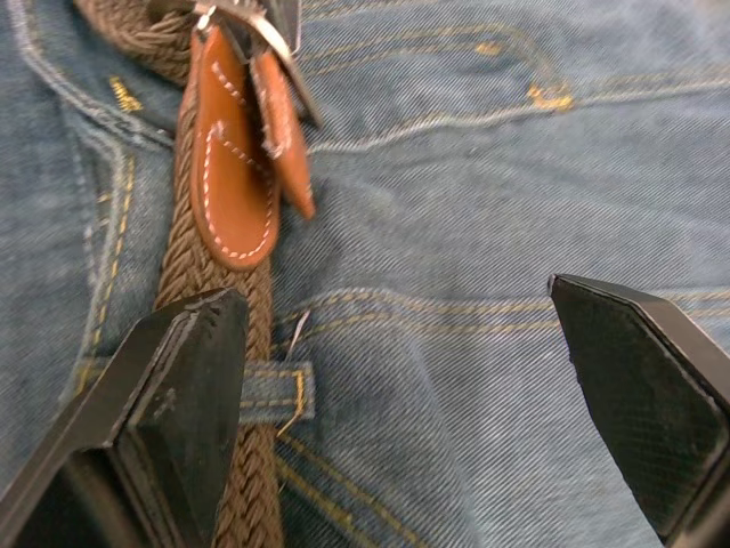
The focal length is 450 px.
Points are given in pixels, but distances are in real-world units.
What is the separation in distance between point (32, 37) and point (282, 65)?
0.092m

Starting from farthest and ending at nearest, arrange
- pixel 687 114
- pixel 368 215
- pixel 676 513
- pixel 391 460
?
pixel 687 114
pixel 368 215
pixel 391 460
pixel 676 513

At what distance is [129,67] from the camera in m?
0.139

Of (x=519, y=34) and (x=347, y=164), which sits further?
(x=519, y=34)

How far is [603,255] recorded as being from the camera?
153 millimetres

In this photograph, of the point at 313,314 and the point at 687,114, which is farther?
the point at 687,114

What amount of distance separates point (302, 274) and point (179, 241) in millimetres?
35

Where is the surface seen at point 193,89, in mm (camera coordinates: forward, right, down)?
(106, -41, -43)

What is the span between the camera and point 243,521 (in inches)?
3.47

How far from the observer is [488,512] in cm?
11.1

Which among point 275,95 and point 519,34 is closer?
point 275,95

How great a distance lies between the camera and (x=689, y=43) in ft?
0.697

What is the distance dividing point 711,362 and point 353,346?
7.2 centimetres

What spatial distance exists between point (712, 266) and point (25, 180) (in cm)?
22.2

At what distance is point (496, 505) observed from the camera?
0.369ft

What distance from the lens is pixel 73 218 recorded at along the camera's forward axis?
119mm

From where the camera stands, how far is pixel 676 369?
2.46 inches

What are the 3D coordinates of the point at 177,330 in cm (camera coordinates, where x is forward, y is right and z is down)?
(7.0, -3.0, 1.0)

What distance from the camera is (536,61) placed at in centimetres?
18.5

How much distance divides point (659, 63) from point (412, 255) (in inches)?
6.48

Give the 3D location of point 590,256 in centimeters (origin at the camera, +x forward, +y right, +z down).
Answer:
(15.2, 7.8, -0.4)

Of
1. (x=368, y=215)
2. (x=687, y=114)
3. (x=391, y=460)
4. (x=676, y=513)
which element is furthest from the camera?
(x=687, y=114)

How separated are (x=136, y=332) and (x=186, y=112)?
0.060m
